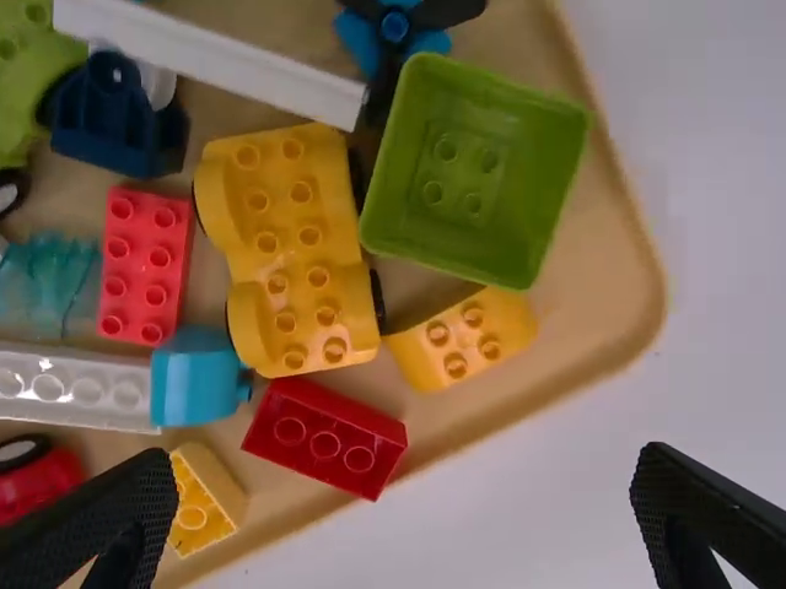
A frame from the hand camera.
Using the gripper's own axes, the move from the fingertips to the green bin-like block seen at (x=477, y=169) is 1.1 inches right, 1.5 inches up and 4.4 inches forward.
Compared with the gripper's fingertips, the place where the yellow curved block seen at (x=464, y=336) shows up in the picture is higher.
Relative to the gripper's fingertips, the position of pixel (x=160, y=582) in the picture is lower.
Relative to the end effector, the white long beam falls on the left.
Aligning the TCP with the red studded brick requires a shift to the left.
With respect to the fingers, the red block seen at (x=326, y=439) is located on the left.
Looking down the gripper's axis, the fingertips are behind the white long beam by 3.7 inches.
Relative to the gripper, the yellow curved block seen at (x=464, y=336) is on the right.
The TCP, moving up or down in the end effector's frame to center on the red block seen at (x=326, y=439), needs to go 2.9 inches down.
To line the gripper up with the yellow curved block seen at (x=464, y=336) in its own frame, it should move 1.0 inches right and 1.2 inches down.
